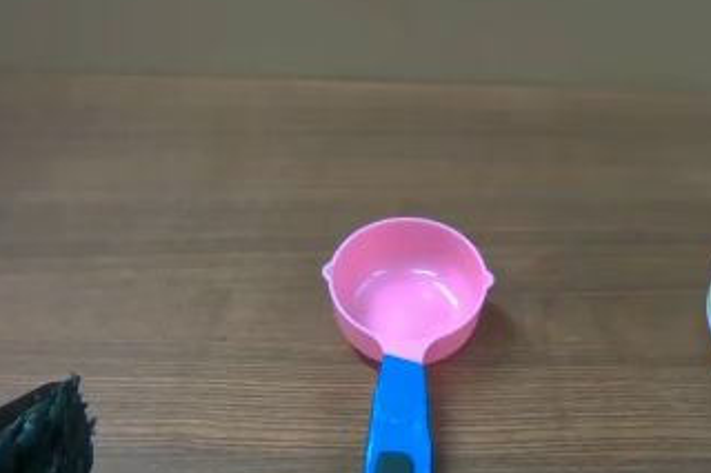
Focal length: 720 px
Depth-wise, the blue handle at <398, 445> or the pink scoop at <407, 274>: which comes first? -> the blue handle
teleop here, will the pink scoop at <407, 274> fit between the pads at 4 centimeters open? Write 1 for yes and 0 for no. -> 0
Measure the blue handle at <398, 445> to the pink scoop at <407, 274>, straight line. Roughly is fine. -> about 11 centimeters
